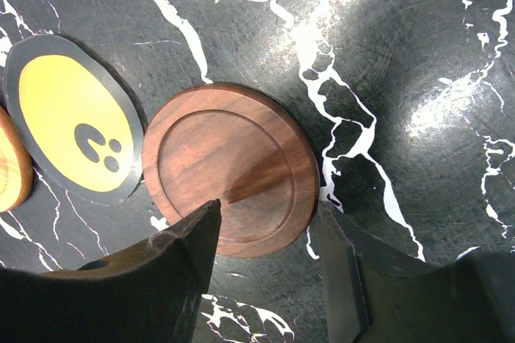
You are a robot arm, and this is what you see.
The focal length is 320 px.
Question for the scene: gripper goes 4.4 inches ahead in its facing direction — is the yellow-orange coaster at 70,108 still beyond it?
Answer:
no
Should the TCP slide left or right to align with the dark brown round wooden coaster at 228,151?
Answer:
With the gripper as reference, the dark brown round wooden coaster at 228,151 sits to the left.
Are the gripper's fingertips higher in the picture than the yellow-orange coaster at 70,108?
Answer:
No.
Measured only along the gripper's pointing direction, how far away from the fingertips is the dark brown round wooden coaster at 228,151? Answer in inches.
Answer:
The axial distance from the jaws to the dark brown round wooden coaster at 228,151 is 0.7 inches.
